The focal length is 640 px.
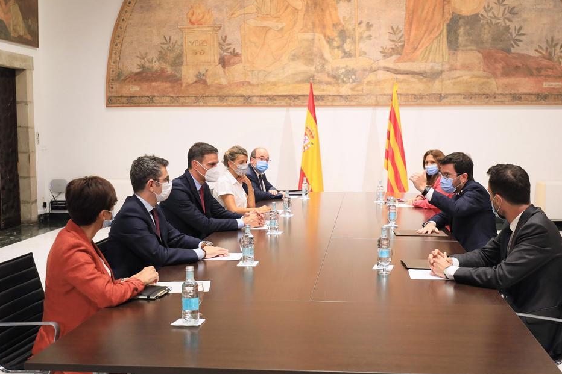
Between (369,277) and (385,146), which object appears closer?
(369,277)

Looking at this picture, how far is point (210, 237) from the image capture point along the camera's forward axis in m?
4.73

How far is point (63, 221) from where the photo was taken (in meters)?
10.9

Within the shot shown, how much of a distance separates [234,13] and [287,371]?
9.14 m

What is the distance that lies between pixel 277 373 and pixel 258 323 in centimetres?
51

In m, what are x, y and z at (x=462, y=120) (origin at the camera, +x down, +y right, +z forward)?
(-1.07, 2.90, 10.14)

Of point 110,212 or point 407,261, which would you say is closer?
point 110,212

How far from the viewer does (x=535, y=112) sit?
9.99 meters

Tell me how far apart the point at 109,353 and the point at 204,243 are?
1837 millimetres

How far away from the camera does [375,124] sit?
10.4m

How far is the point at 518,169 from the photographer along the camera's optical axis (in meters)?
3.29

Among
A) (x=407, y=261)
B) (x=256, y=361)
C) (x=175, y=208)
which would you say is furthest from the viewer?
(x=175, y=208)

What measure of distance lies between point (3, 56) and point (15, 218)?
259 centimetres

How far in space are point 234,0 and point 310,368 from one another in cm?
924

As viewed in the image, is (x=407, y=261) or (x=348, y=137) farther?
(x=348, y=137)

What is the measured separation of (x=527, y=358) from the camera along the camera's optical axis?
2.10 meters

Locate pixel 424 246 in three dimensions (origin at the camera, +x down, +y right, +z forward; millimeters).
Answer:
(397, 958, 4233)

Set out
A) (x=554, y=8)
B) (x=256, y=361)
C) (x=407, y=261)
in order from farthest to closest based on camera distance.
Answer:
(x=554, y=8)
(x=407, y=261)
(x=256, y=361)

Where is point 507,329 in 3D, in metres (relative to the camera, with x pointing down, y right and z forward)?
(0.54, 0.87, 2.42)

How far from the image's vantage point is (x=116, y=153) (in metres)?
11.0

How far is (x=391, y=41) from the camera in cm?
1019

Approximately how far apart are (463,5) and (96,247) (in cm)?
844

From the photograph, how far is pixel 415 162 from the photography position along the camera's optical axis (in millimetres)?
10357
